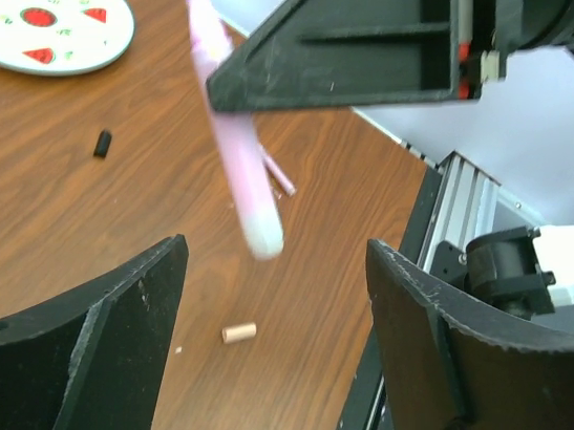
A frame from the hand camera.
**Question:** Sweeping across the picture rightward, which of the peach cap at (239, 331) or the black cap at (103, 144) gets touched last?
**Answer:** The peach cap

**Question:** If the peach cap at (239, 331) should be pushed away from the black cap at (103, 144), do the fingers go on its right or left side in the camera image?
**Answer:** Left

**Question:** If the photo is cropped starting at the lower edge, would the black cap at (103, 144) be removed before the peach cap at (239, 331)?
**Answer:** No

